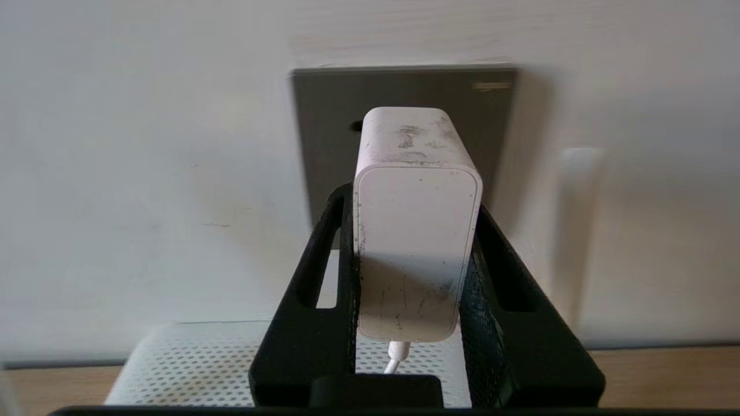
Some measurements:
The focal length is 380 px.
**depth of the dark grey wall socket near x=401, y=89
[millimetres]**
156mm

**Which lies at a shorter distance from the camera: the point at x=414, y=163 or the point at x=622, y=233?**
the point at x=414, y=163

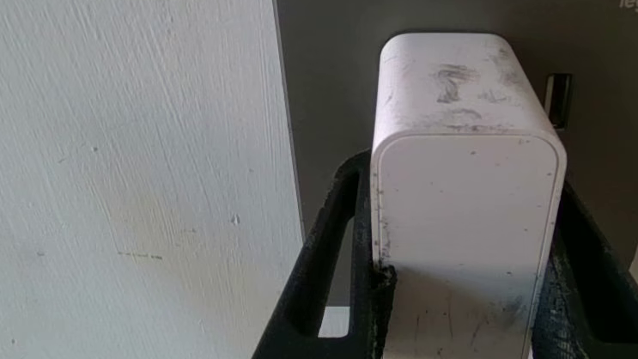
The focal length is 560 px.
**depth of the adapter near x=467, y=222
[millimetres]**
90mm

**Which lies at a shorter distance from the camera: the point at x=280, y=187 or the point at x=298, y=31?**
the point at x=298, y=31

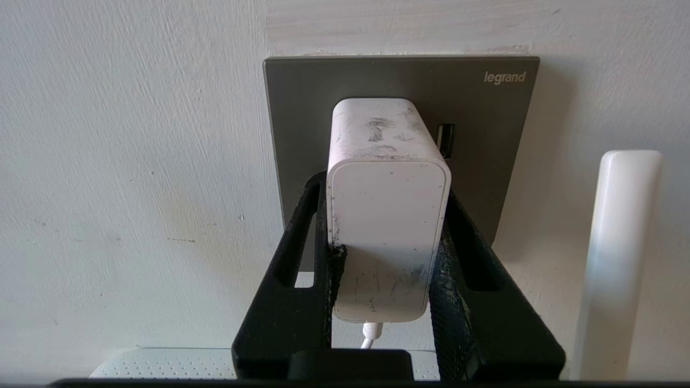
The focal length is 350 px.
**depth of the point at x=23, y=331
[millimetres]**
203mm

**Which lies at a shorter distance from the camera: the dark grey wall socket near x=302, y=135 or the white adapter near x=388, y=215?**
the white adapter

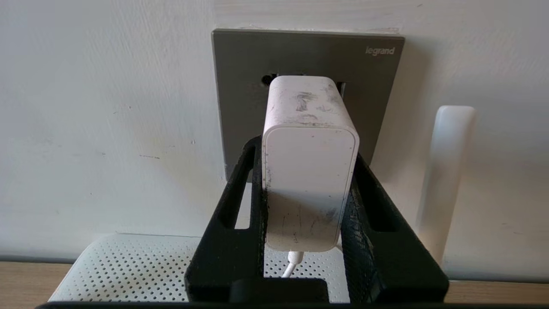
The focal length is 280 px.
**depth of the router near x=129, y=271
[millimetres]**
207mm

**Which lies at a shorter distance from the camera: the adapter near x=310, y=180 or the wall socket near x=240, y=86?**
the adapter

